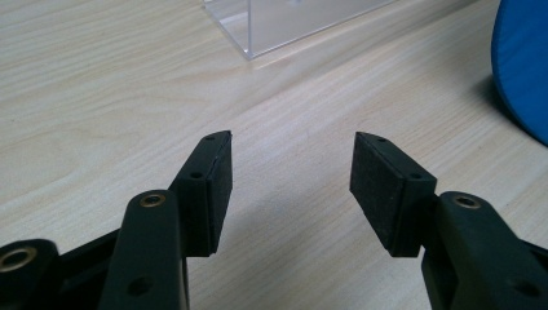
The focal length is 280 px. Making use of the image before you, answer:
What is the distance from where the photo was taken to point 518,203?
18.7 cm

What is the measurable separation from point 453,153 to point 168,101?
0.21 metres

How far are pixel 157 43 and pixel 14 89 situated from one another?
109 millimetres

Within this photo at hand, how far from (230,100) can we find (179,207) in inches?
5.79

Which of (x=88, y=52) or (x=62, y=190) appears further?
(x=88, y=52)

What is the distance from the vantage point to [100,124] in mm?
197

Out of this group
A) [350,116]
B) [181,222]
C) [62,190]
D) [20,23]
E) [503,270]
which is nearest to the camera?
[503,270]

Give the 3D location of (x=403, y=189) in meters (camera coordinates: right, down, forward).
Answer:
(0.036, 0.009, 0.078)

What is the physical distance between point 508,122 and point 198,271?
25.6cm

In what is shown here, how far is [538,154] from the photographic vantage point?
208 millimetres

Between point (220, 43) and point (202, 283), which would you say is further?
point (220, 43)

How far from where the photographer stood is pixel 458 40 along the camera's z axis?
0.27m

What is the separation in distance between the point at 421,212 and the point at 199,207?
0.208 feet

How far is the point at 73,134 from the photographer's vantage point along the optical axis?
191 mm

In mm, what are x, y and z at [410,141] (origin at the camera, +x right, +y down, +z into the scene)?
(101, -10, 207)

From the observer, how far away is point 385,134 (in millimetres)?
208

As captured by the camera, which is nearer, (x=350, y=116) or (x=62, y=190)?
(x=62, y=190)

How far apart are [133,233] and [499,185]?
229mm

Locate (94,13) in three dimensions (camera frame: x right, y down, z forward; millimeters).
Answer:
(-164, -130, 254)

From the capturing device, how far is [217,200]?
0.09 m

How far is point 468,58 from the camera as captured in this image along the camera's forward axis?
25.6 centimetres

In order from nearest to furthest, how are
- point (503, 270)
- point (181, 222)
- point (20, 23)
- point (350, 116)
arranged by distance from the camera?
point (503, 270), point (181, 222), point (350, 116), point (20, 23)

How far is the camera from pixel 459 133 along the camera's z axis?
213mm
